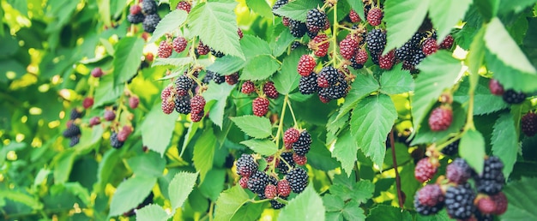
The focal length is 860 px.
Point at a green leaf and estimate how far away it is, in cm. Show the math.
Pixel: (432, 83)
Edges: (414, 131), (449, 52)
Span in the image = √((449 - 414)² + (131 - 52)²) = 86 px
True span ≈ 6.0 cm
Distance = focal length × true span / span in the image = 860 × 6.0 / 86 = 60.0 cm
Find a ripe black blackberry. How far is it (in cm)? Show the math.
Pixel: (491, 176)
Edges: (485, 193), (497, 157)
Span in the image = √((497 - 485)² + (193 - 157)²) = 38 px
True span ≈ 2.5 cm
Distance = focal length × true span / span in the image = 860 × 2.5 / 38 = 56.6 cm
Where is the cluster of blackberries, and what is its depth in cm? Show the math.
Pixel: (272, 180)
Edges: (237, 171), (306, 185)
Span in the image = √((306 - 237)² + (185 - 171)²) = 70 px
True span ≈ 6.2 cm
Distance = focal length × true span / span in the image = 860 × 6.2 / 70 = 76.2 cm
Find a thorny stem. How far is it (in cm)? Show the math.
Pixel: (395, 168)
Edges: (392, 128), (401, 207)
Span in the image = √((401 - 392)² + (207 - 128)²) = 80 px
True span ≈ 8.0 cm
Distance = focal length × true span / span in the image = 860 × 8.0 / 80 = 86.0 cm
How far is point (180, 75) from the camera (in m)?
0.79
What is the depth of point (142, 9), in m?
0.97
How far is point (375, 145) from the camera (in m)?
0.72
